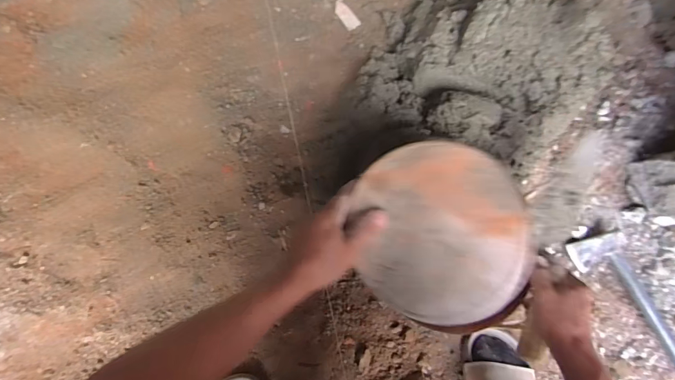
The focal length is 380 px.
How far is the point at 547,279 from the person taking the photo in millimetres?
471

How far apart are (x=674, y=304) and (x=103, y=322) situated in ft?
3.134

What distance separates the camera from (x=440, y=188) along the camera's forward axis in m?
0.389

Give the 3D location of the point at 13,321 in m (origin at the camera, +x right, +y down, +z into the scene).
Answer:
(-0.491, 0.200, 0.556)

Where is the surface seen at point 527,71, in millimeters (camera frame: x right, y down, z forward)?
(294, -182, 598)

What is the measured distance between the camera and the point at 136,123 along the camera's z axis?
0.612 m

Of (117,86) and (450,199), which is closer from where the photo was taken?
(450,199)

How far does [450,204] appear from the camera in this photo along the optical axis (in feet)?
1.265

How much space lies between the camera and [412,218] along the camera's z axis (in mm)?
401

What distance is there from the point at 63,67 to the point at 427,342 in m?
0.751

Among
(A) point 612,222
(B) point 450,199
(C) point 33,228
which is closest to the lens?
(B) point 450,199

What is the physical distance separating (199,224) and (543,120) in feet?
1.905

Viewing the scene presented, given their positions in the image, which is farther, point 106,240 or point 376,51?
point 376,51

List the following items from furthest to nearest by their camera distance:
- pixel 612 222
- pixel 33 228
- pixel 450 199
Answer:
pixel 612 222, pixel 33 228, pixel 450 199

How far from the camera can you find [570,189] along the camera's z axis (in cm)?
51.4

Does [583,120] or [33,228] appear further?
[583,120]

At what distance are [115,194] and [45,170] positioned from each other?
11.0 centimetres

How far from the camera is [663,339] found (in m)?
0.649

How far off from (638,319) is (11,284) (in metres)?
1.026

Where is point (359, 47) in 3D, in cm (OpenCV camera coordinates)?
(3.9, -25.3, 68.4)

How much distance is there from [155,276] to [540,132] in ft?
2.173

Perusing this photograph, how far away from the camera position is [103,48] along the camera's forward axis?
2.025ft

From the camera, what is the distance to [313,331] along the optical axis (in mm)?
617
